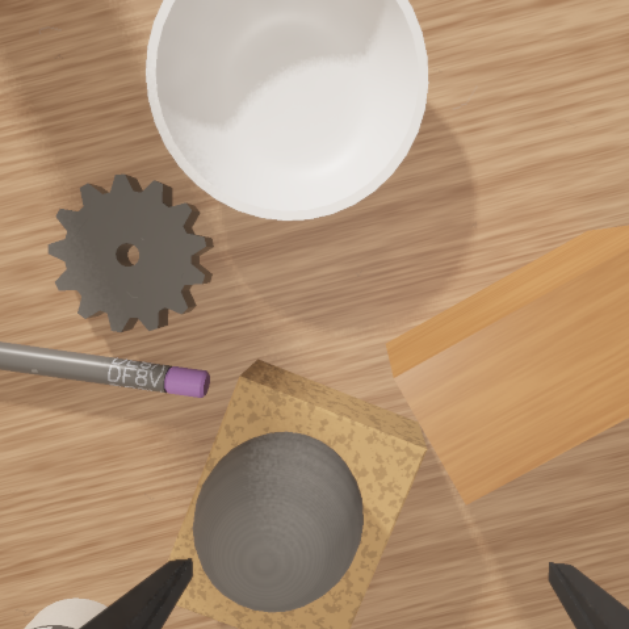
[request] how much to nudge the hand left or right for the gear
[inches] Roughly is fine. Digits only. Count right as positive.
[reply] -3
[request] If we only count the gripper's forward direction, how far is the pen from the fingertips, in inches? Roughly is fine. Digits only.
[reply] 3
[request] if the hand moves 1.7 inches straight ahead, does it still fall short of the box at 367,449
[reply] Yes.
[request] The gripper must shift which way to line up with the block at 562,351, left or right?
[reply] right
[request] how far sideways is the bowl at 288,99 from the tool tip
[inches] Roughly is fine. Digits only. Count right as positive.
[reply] -1
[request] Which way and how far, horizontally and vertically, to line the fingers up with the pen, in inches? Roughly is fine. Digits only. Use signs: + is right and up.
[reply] [-4, +1]
